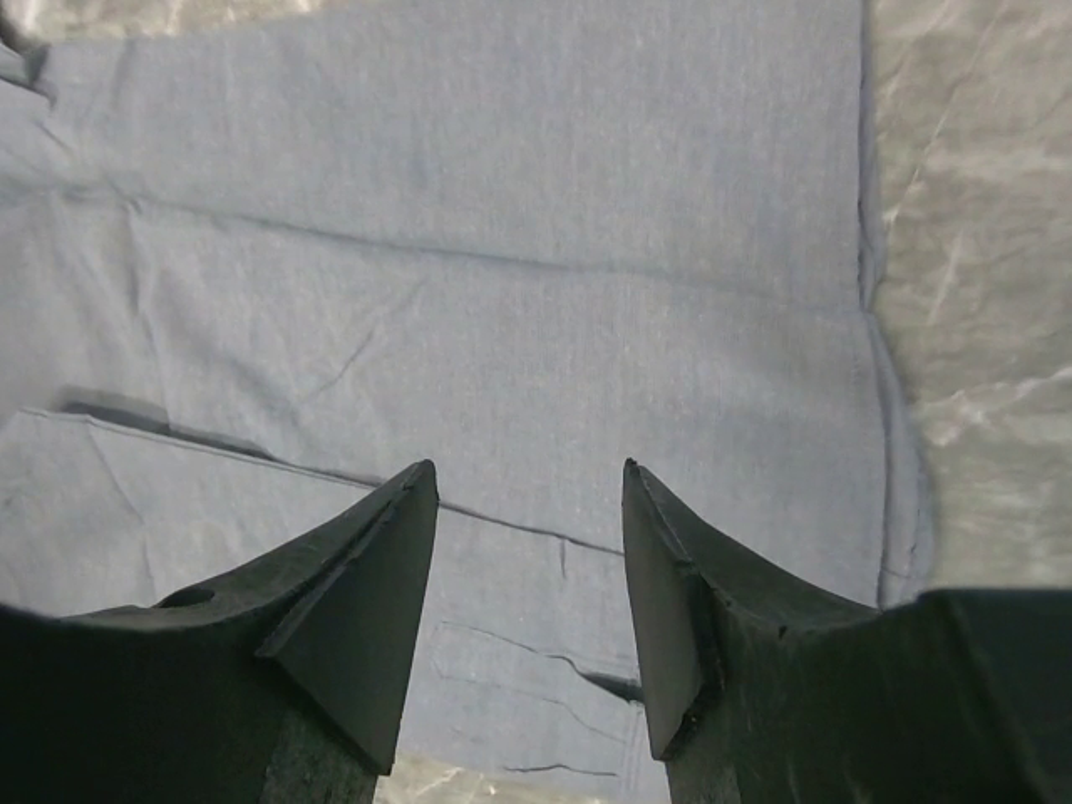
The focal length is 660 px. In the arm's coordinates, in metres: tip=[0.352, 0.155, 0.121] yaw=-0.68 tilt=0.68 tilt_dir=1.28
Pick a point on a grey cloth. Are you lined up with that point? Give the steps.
Grey cloth: at (520, 243)
Spot straight below the gripper: (623, 377)
Error right in the picture ≈ -0.041 m
Error up in the picture ≈ 0.049 m
Picture right, in the arm's axes = (cos(yaw), sin(yaw)) = (cos(-0.68), sin(-0.68)) = (0.778, -0.629)
Picture up, in the arm's axes = (-sin(yaw), cos(yaw)) = (0.629, 0.778)
Move = error right · picture right + error up · picture up = -0.041 · (0.778, -0.629) + 0.049 · (0.629, 0.778) = (-0.001, 0.064) m
Target = tip + move = (0.352, 0.155) + (-0.001, 0.064) = (0.351, 0.219) m
Length of the move = √((-0.001)² + 0.064²) = 0.064 m
Lined up (within 0.02 m)? 0.064 ≥ 0.02, so no
